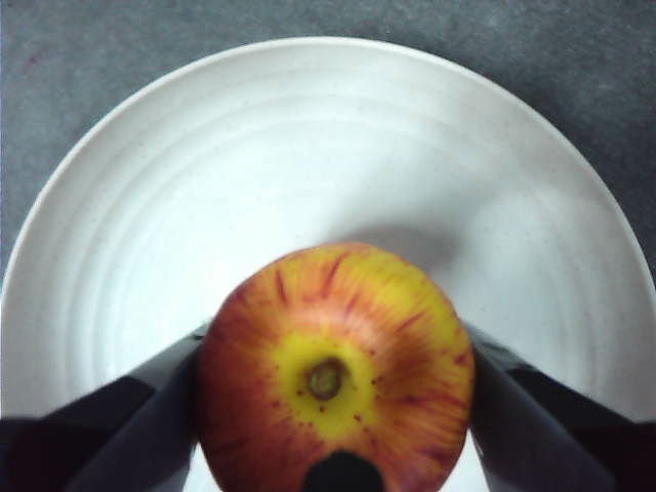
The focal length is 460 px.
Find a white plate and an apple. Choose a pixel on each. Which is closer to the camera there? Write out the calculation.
White plate: at (270, 149), depth: about 15.8 cm
Apple: at (338, 351), depth: about 9.3 cm
Depths: 9.3 < 15.8
Answer: apple
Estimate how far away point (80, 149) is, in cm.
14.4
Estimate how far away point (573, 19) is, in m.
0.158
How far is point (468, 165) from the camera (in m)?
0.145
